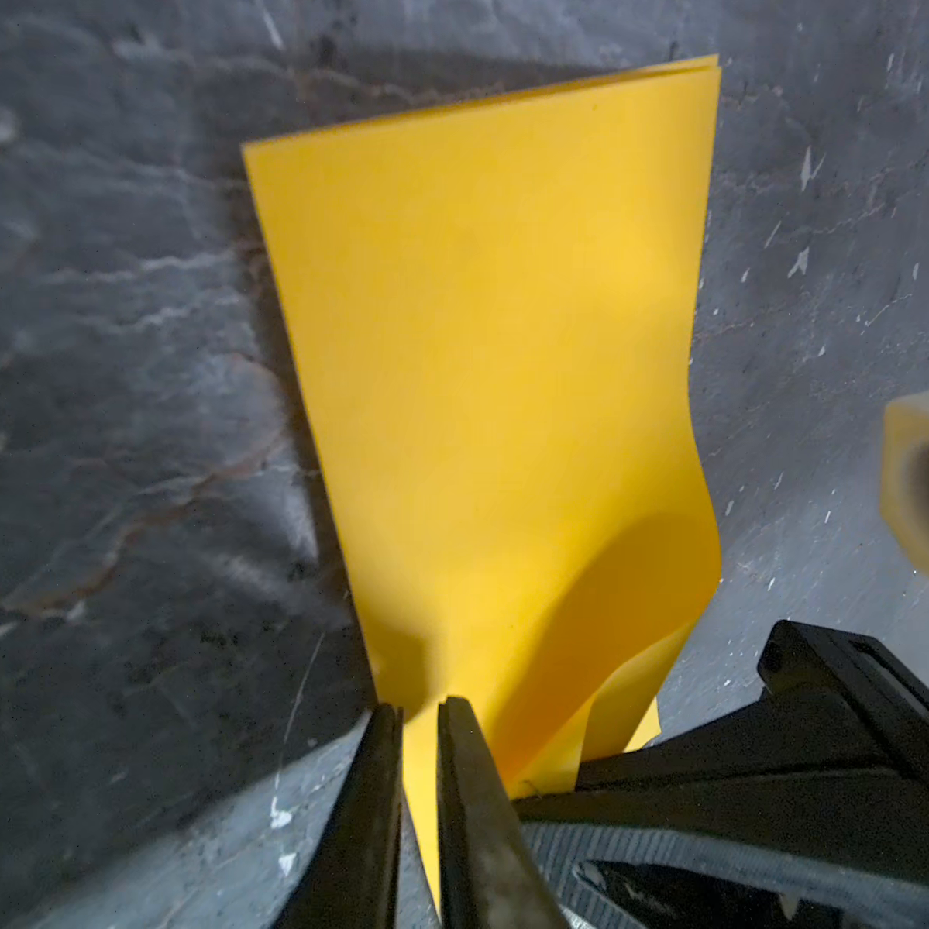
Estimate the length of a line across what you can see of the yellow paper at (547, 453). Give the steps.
Physical size: about 12.5 cm
Edges: (479, 101), (606, 753)
Size in the image = sqrt((606 - 479)^2 + (753 - 101)^2) = 664 px
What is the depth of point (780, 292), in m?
0.143
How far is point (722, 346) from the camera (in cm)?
13.4
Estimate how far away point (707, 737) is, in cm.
11.6
